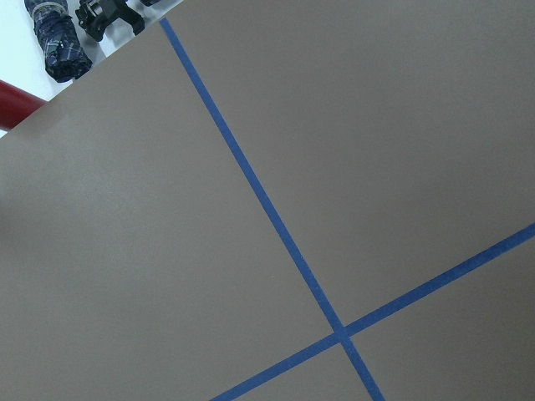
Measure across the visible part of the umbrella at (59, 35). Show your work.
True span ≈ 5.0 cm
Opposite edges: (39, 42), (74, 31)
Span in pixels = √((74 - 39)² + (42 - 31)²) = 37 px
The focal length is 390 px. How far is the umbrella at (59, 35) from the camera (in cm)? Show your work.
Distance = focal length · true span / span in pixels = 390 · 5.0 / 37 = 52.7 cm
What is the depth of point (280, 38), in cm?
41.3
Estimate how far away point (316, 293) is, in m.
0.376
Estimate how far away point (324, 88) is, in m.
0.396
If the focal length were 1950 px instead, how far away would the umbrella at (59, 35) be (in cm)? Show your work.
Distance = focal length · true span / span in pixels = 1950 · 5.0 / 37 = 263.5 cm
